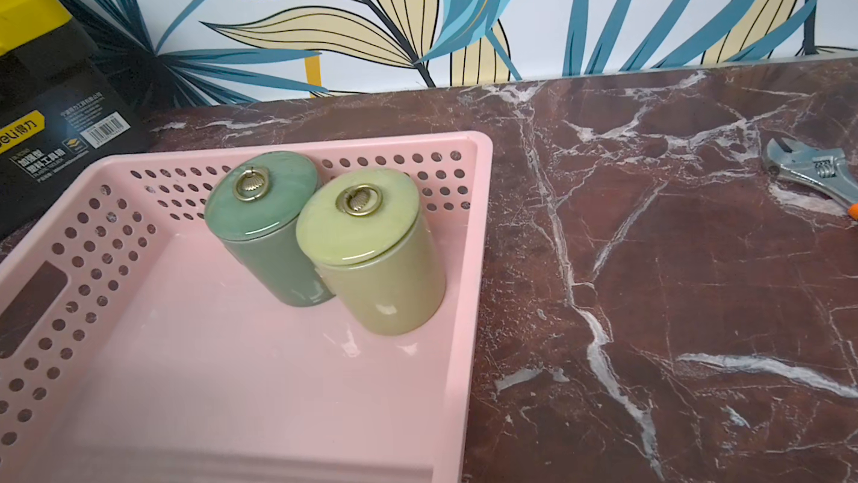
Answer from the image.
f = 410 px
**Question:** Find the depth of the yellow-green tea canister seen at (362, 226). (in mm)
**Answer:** Depth: 238 millimeters.

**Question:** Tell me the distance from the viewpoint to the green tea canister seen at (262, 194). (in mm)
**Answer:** The green tea canister seen at (262, 194) sits about 267 millimeters away.

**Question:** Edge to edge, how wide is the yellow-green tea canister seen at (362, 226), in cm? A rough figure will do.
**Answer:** Maybe 7 centimeters.

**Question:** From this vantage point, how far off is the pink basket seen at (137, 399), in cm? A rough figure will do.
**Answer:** About 30 centimeters from the camera.

